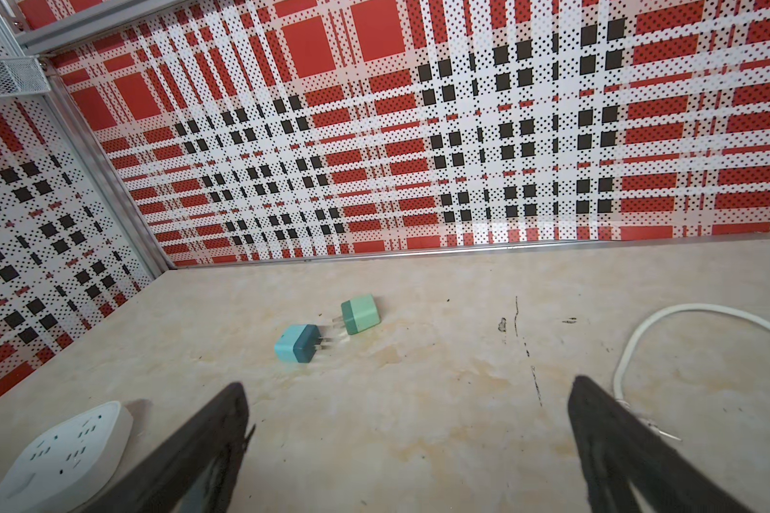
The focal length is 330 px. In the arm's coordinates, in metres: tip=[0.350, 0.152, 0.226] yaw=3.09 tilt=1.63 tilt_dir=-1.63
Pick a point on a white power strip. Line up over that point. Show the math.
White power strip: pixel (64, 467)
Spot straight below the gripper: below the picture
Offset right in the picture ≈ -0.384 m
Offset up in the picture ≈ 0.141 m
Picture right, in the arm's axes = (cos(yaw), sin(yaw)) = (cos(3.09), sin(3.09)) = (-0.999, 0.052)
Picture up, in the arm's axes = (-sin(yaw), cos(yaw)) = (-0.052, -0.999)
Move = offset right × picture right + offset up × picture up = -0.384 × (-0.999, 0.052) + 0.141 × (-0.052, -0.999) = (0.376, -0.161) m
Goal = tip + move = (0.350, 0.152) + (0.376, -0.161) = (0.726, -0.009) m
Distance to move = √(0.376² + (-0.161)²) = 0.409 m
Lined up before moving (within 0.02 m)? 0.409 ≥ 0.02, so no
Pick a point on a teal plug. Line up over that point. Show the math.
Teal plug: pixel (296, 346)
Spot straight below the gripper: below the picture
Offset right in the picture ≈ -0.172 m
Offset up in the picture ≈ 0.244 m
Picture right, in the arm's axes = (cos(yaw), sin(yaw)) = (cos(3.09), sin(3.09)) = (-0.999, 0.052)
Picture up, in the arm's axes = (-sin(yaw), cos(yaw)) = (-0.052, -0.999)
Move = offset right × picture right + offset up × picture up = -0.172 × (-0.999, 0.052) + 0.244 × (-0.052, -0.999) = (0.159, -0.253) m
Goal = tip + move = (0.350, 0.152) + (0.159, -0.253) = (0.509, -0.101) m
Distance to move = √(0.159² + (-0.253)²) = 0.299 m
Lined up before moving (within 0.02 m)? 0.299 ≥ 0.02, so no
